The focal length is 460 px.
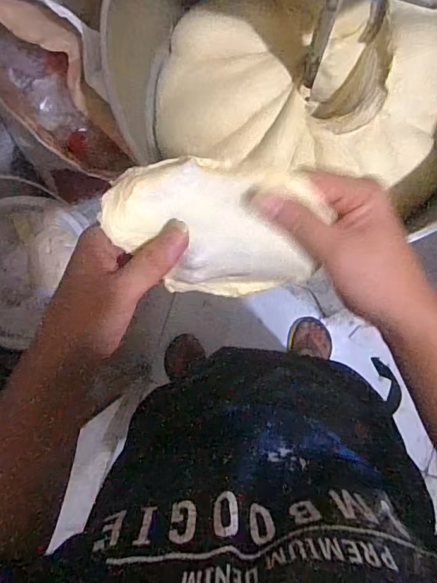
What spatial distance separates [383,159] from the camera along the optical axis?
2.035 ft

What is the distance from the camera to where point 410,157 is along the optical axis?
618mm

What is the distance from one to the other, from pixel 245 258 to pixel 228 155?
39.5cm

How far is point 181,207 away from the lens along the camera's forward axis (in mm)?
293

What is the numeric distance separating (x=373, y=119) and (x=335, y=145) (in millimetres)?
59

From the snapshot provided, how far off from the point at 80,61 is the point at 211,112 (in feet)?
0.62

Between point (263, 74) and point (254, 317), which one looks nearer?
point (263, 74)

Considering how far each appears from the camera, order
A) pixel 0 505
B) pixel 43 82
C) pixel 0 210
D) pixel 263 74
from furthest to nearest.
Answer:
pixel 0 210 → pixel 43 82 → pixel 263 74 → pixel 0 505

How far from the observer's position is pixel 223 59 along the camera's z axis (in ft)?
2.15

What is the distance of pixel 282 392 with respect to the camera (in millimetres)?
548

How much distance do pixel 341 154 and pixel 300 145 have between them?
0.06 metres

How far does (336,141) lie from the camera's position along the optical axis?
2.056 feet

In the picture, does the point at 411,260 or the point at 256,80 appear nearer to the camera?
the point at 411,260

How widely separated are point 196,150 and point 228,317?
699 mm

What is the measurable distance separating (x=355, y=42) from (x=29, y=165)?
0.81 m

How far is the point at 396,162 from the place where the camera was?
61.9 cm

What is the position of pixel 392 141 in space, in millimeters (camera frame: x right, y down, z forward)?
(231, -199, 615)

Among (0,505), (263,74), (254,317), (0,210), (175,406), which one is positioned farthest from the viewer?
(254,317)

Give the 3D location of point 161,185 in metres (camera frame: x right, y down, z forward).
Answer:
(-0.035, -0.066, 0.287)

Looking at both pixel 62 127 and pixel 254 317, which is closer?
pixel 62 127

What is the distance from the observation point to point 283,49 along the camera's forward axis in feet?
2.08

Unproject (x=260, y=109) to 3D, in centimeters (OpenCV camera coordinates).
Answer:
(5.8, -25.3, 64.4)

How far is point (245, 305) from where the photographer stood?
131.4 cm
